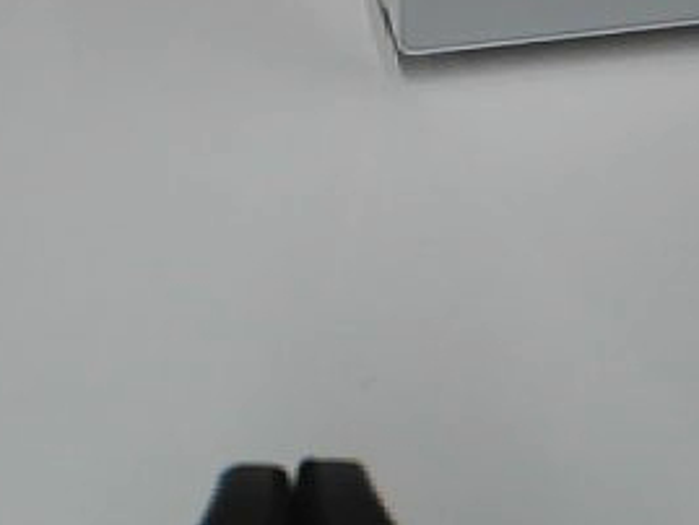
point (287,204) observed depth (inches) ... 18.9
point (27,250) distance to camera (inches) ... 18.5
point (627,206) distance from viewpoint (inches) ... 18.8
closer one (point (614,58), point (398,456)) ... point (398,456)
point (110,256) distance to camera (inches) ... 18.4
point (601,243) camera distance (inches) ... 18.3
